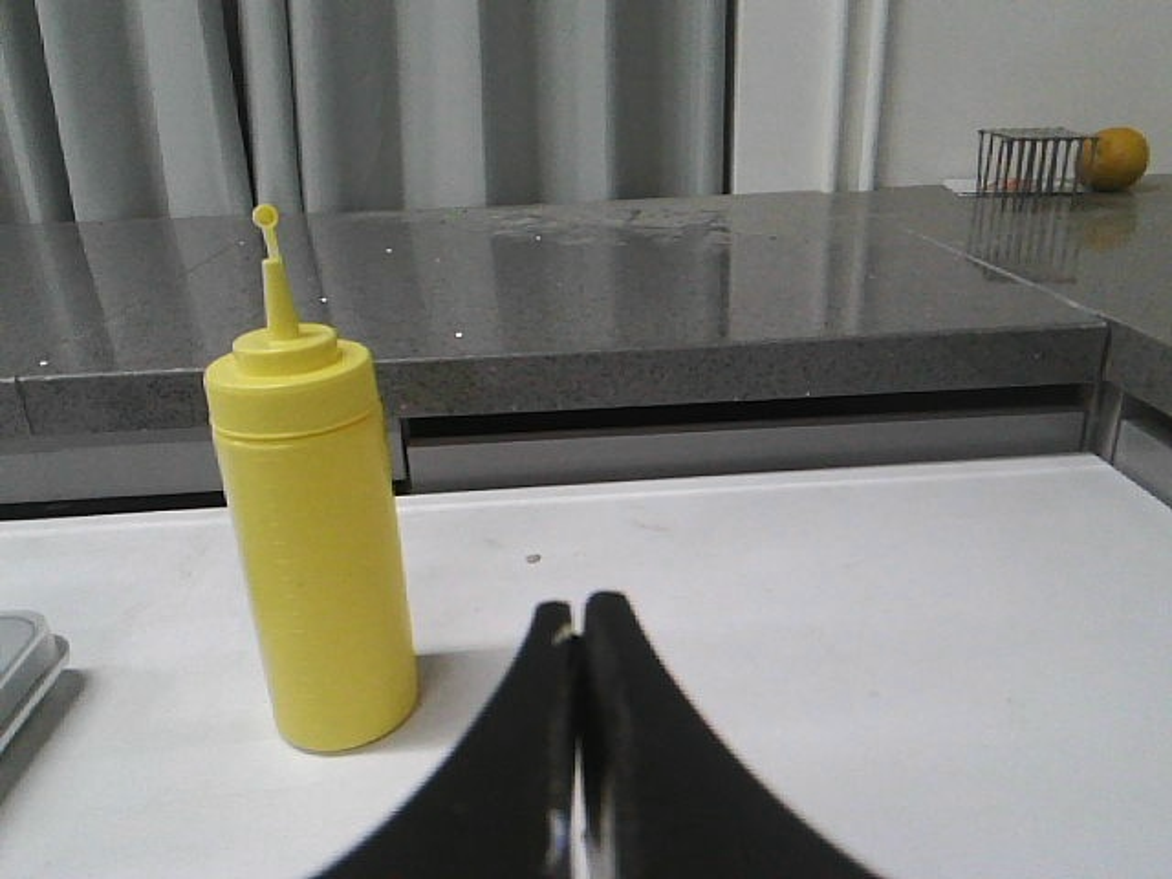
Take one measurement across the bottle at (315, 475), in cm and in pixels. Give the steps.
True size ≈ 6.2 cm
Edge pixels: (226, 495), (389, 460)
Size in pixels = √((389 - 226)² + (495 - 460)²) = 167 px
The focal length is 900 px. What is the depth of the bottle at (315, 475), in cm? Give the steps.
Depth = focal length · true size / size in pixels = 900 · 6.2 / 167 = 33.4 cm
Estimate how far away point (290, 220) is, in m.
1.097
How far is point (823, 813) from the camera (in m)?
0.344
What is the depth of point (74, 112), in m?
1.091
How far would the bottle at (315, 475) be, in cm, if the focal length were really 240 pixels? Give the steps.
Depth = focal length · true size / size in pixels = 240 · 6.2 / 167 = 8.9 cm
